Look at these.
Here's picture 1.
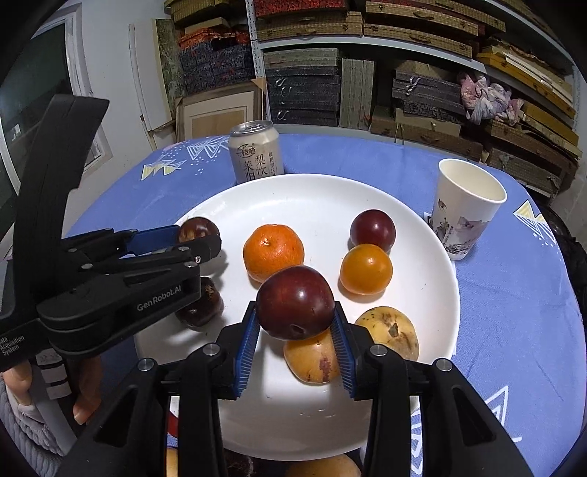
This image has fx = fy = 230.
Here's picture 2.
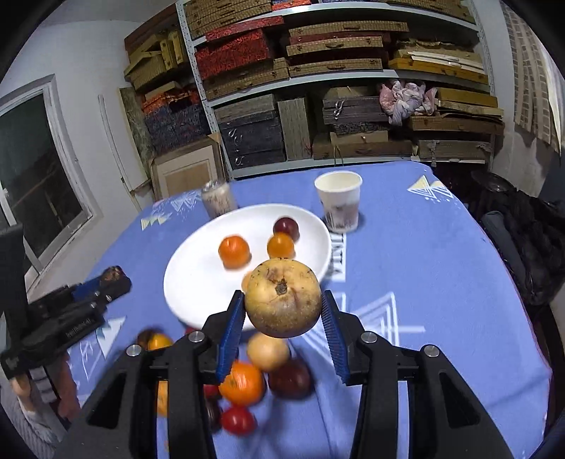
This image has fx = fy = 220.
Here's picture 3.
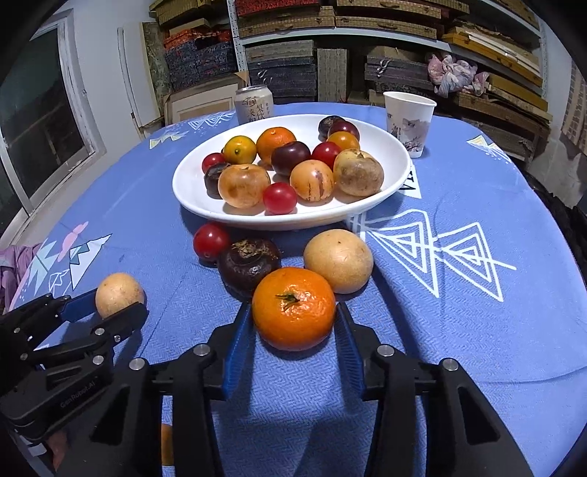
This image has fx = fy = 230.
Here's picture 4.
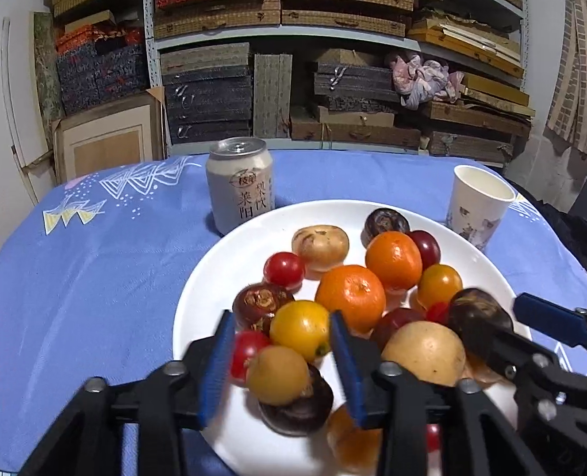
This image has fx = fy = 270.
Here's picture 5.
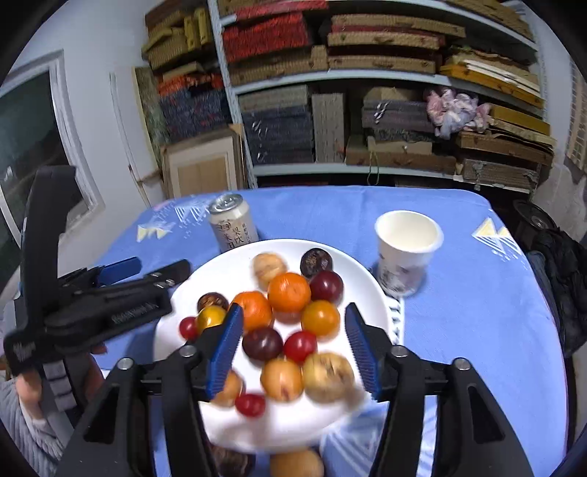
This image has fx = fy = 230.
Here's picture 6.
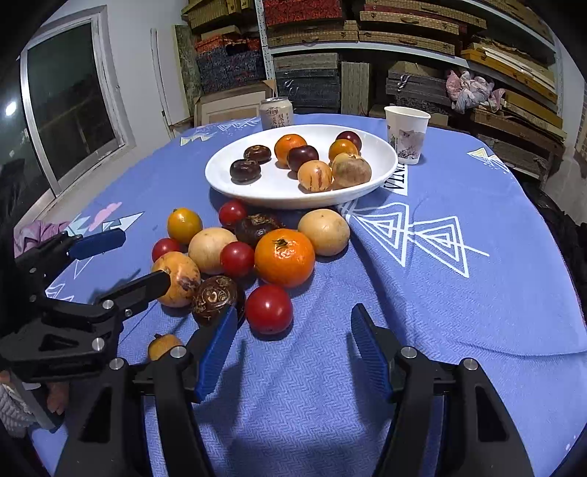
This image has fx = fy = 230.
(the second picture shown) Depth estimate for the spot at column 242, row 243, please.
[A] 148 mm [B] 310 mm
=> [B]
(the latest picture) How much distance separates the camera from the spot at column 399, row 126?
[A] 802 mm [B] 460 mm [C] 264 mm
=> [C]
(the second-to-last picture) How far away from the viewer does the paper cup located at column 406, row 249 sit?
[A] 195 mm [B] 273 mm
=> [A]
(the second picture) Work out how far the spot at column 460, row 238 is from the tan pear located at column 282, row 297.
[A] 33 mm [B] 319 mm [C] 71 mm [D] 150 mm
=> [B]
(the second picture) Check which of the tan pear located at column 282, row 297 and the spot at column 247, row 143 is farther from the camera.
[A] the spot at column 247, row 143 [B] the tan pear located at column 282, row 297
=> [A]
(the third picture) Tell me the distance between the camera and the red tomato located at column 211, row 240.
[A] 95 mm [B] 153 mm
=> [B]
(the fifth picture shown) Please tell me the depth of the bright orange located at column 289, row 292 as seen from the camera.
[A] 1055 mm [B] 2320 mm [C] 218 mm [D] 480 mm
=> [C]
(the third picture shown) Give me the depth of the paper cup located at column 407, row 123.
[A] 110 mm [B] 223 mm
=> [B]
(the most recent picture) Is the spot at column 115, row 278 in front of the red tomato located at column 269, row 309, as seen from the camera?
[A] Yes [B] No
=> [B]
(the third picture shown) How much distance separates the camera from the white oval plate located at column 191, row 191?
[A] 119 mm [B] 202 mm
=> [B]
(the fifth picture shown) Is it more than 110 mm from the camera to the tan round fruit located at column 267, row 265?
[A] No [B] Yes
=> [B]
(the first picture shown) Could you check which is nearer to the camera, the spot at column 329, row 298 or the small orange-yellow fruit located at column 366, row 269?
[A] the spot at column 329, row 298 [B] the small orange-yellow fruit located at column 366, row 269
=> [A]
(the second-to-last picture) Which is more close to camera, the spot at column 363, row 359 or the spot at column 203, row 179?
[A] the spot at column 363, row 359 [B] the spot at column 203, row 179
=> [A]
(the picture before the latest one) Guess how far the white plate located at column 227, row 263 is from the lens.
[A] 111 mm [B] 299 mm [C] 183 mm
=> [B]
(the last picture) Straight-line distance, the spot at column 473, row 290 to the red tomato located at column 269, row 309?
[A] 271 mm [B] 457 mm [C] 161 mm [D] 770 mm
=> [C]
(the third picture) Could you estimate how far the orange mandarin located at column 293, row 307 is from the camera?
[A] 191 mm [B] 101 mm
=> [B]
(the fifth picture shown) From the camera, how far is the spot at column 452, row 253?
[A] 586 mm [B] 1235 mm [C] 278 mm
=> [C]
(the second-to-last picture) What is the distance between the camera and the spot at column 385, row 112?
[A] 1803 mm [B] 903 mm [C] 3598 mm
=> [B]
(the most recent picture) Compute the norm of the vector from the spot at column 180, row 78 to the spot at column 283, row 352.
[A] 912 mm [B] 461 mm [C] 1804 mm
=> [C]
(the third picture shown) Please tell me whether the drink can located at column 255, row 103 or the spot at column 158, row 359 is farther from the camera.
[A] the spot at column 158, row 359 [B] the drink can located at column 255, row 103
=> [B]
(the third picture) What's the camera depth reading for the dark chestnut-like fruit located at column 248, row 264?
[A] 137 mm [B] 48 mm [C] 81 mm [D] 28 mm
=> [A]
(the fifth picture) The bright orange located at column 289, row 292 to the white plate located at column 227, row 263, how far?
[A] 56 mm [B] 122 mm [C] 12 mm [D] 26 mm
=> [B]
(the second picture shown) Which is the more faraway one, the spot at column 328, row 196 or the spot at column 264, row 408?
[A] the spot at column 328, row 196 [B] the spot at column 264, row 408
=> [A]
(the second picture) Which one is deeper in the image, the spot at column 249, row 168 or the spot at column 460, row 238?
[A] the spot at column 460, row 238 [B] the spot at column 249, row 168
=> [B]
